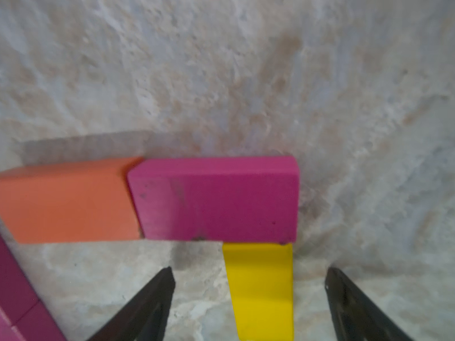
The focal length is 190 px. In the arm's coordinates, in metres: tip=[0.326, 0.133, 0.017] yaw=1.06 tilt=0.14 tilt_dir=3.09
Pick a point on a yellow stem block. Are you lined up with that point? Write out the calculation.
Yellow stem block: at (260, 289)
Where the gripper would land: (255, 279)
Error right in the image ≈ 0.004 m
Error up in the image ≈ -0.003 m
Image right, in the arm's axes = (cos(yaw), sin(yaw)) = (cos(1.06), sin(1.06)) = (0.489, 0.872)
Image up, in the arm's axes = (-sin(yaw), cos(yaw)) = (-0.872, 0.489)
Move = error right × image right + error up × image up = 0.004 × (0.489, 0.872) + (-0.003) × (-0.872, 0.489) = (0.005, 0.002) m
Target = tip + move = (0.326, 0.133) + (0.005, 0.002) = (0.331, 0.135) m
Distance to move = √(0.005² + 0.002²) = 0.005 m
Lined up (within 0.02 m)? 0.005 < 0.02, so yes
